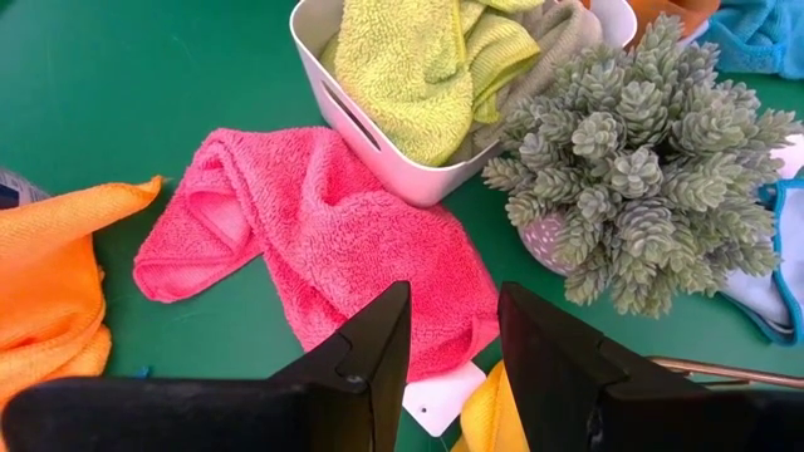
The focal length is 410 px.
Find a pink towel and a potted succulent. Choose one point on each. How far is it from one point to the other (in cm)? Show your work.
Pink towel: pixel (280, 196), depth ≈ 25.2 cm
Potted succulent: pixel (635, 170), depth ≈ 17.3 cm
Gap in the image plane ≈ 17.6 cm
Depth gap = 25.2 − 17.3 = 7.9 cm
Distance = √(gap in the image plane² + depth gap²) = √(17.6² + 7.9²) = 19.3 cm
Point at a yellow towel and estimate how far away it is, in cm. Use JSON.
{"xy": [490, 416], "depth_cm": 24.2}
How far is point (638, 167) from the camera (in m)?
0.17
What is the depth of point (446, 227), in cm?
27.7
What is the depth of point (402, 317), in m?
0.08
